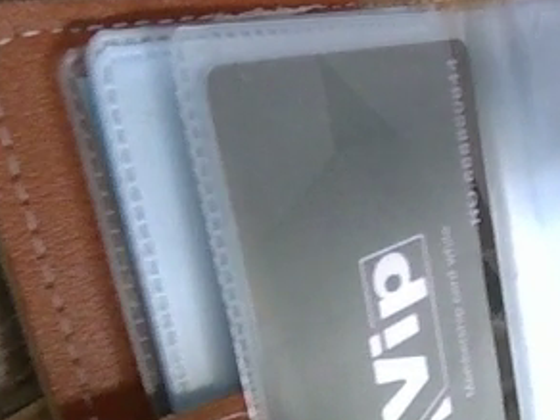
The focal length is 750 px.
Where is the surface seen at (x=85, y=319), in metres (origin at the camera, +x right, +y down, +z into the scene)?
(-0.021, 0.012, 0.085)

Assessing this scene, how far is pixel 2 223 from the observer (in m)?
0.082

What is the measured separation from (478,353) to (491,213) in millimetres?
24

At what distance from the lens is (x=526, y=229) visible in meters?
0.132

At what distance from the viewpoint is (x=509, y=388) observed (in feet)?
0.415

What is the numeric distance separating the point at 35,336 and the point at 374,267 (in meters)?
0.045

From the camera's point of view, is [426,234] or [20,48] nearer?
[20,48]

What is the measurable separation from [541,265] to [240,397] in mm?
71

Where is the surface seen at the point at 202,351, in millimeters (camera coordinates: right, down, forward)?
(-9, 17, 89)

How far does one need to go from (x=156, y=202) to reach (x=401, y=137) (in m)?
0.041

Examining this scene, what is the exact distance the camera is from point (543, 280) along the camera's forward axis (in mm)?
135

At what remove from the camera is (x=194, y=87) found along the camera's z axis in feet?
0.292

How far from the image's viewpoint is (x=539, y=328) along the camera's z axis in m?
0.134

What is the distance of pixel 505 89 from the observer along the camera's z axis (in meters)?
0.129

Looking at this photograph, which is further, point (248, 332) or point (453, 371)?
point (453, 371)

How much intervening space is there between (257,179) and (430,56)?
39 mm

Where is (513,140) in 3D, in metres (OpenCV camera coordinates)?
(0.041, -0.012, 0.130)

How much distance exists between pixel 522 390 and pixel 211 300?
0.225 feet

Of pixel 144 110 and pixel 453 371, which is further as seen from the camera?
pixel 453 371

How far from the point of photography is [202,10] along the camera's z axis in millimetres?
95

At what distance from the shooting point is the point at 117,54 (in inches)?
3.30
